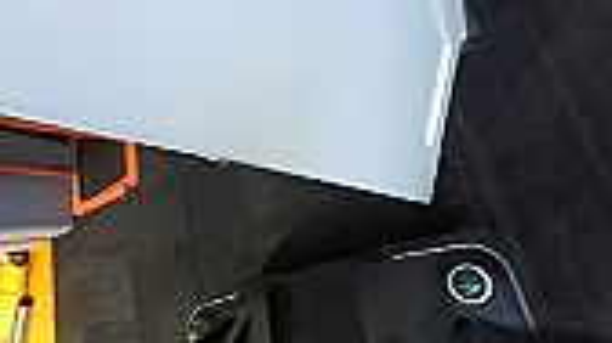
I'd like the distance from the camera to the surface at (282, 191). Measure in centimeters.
Somewhere near 95.6 cm.
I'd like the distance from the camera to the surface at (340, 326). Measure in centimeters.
Somewhere near 57.3 cm.
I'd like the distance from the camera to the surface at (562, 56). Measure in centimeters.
Somewhere near 65.6 cm.
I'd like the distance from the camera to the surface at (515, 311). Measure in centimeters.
Somewhere near 41.9 cm.
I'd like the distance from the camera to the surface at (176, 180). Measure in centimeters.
Somewhere near 119.0 cm.
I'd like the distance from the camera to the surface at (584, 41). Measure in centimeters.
Somewhere near 64.1 cm.
